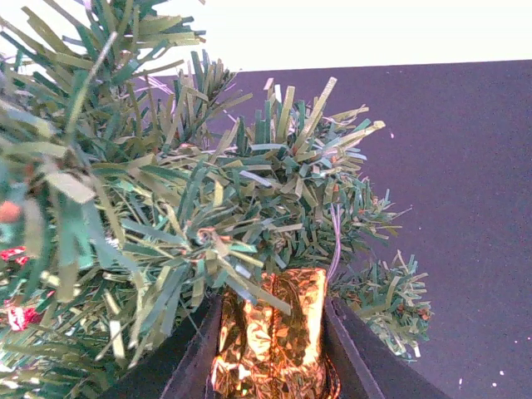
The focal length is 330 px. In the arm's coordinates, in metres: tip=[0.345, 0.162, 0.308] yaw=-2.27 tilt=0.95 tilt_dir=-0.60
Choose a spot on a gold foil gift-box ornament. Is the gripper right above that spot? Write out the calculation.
Gold foil gift-box ornament: pixel (270, 357)
Going straight down, the gripper lands at: (272, 313)
Offset right in the picture ≈ 0.002 m
Offset up in the picture ≈ -0.013 m
Picture right, in the arm's axes = (cos(yaw), sin(yaw)) = (cos(-2.27), sin(-2.27)) = (-0.644, -0.765)
Picture up, in the arm's axes = (-sin(yaw), cos(yaw)) = (0.765, -0.644)
Move = offset right × picture right + offset up × picture up = 0.002 × (-0.644, -0.765) + (-0.013) × (0.765, -0.644) = (-0.011, 0.007) m
Target = tip + move = (0.345, 0.162) + (-0.011, 0.007) = (0.334, 0.169) m
Distance to move = √((-0.011)² + 0.007²) = 0.013 m
Lined up (within 0.02 m)? 0.013 < 0.02, so yes
